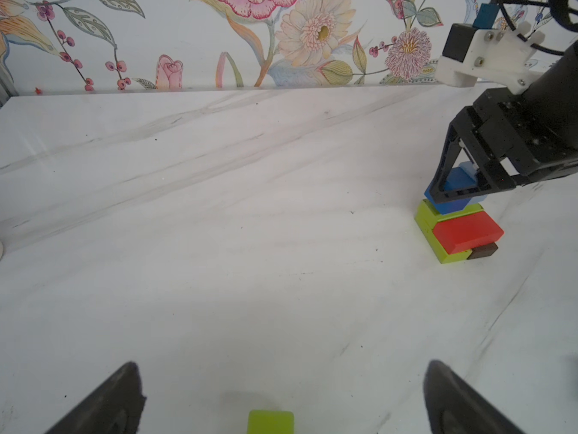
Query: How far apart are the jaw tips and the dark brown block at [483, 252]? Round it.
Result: About 12 inches.
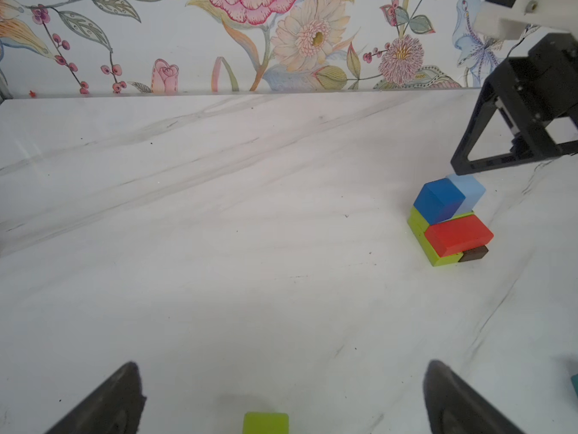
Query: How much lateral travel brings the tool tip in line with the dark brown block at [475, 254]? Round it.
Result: Right 8 inches.
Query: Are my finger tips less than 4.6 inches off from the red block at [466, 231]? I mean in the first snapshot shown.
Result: No.
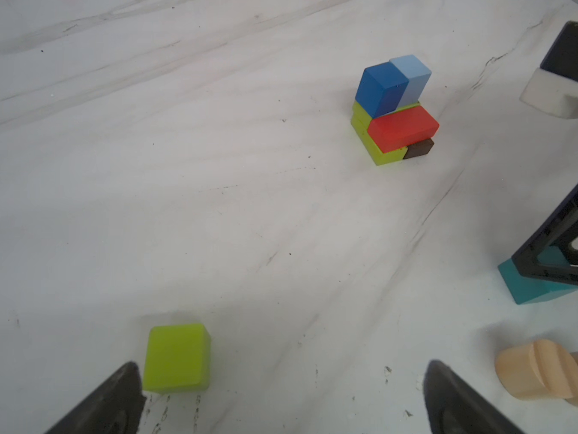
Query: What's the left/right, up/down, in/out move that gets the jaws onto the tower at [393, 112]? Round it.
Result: Right 4 inches, then up 2 inches, then forward 9 inches.
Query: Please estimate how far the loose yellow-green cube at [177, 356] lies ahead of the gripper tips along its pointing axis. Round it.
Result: About 2 inches.
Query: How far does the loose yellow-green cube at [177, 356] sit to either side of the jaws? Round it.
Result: Left 2 inches.
